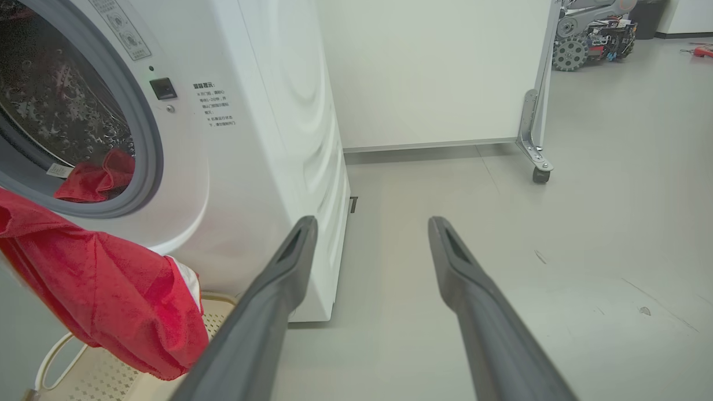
Which one's nearer, point 217,236 or the white panel located at 431,66? Tell me briefly.
=> Point 217,236, it seems.
Please compare point 143,227 and the caster wheel located at 540,175 and say which is nearer to the camera. Answer in a sentence.
=> The nearer one is point 143,227.
If you measured from the camera, would point 135,26 or point 590,354 be closer? Answer in a sentence.
=> Point 135,26 is in front.
Do you think point 526,339 or point 361,371 is closer to the camera? Answer in a sentence.
=> Point 526,339 is closer.
From this vantage point, how far off is point 106,242? Tell me briefly.
=> About 0.295 m.
how far away is point 590,354 from the white panel located at 431,66
Answer in a sentence.
=> I get 0.798 m.
